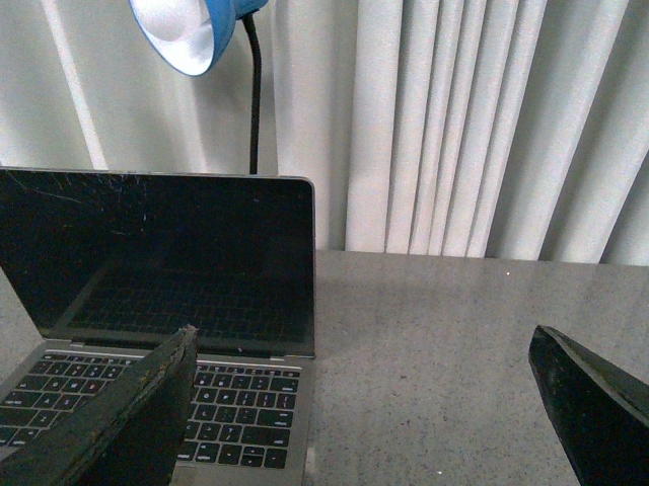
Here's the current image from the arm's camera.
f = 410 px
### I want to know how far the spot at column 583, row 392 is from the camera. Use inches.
That's 3.2 in.

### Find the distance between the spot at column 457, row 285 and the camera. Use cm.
The camera is 55.9 cm from the spot at column 457, row 285.

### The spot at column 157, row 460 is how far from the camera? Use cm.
About 8.1 cm.

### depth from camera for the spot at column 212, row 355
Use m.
Around 0.435 m.

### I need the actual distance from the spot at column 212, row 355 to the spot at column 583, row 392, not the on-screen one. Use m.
It comes to 0.404 m.

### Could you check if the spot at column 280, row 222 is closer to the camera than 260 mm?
no

